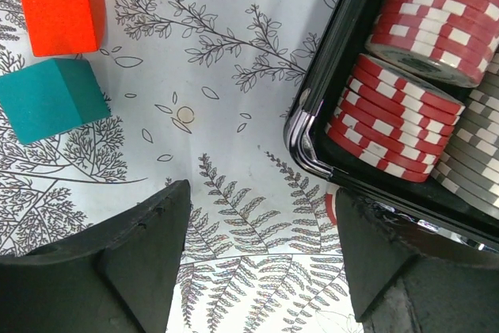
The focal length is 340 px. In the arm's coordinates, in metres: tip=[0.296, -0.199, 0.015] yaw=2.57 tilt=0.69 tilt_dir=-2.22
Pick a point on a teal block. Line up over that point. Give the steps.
Teal block: at (50, 95)
Spot straight below the gripper: (259, 185)
Error right in the picture ~ -0.074 m
Error up in the picture ~ 0.041 m
Picture right, in the arm's axes = (cos(yaw), sin(yaw)) = (cos(2.57), sin(2.57)) = (-0.841, 0.541)
Picture up, in the arm's axes = (-sin(yaw), cos(yaw)) = (-0.541, -0.841)
Move = error right * picture right + error up * picture up = -0.074 * (-0.841, 0.541) + 0.041 * (-0.541, -0.841) = (0.040, -0.075) m
New position = tip + move = (0.296, -0.199) + (0.040, -0.075) = (0.336, -0.274) m
Distance to move = sqrt(0.040**2 + (-0.075)**2) = 0.085 m
Lined up already (within 0.02 m)? 0.085 >= 0.02, so no
